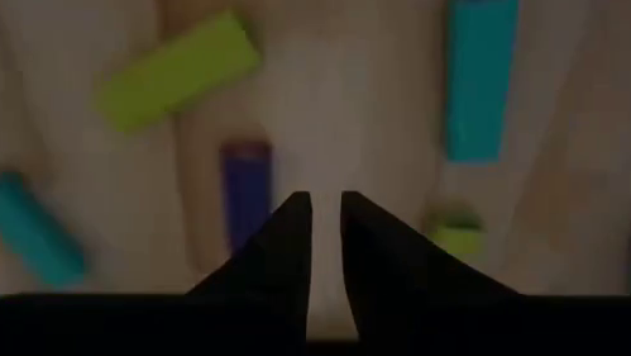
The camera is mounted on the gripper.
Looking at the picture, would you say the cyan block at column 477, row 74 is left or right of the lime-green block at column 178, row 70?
right
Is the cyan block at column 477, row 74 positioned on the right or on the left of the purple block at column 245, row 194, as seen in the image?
right
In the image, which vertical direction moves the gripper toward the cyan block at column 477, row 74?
up
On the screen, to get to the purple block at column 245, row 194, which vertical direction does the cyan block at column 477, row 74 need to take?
down
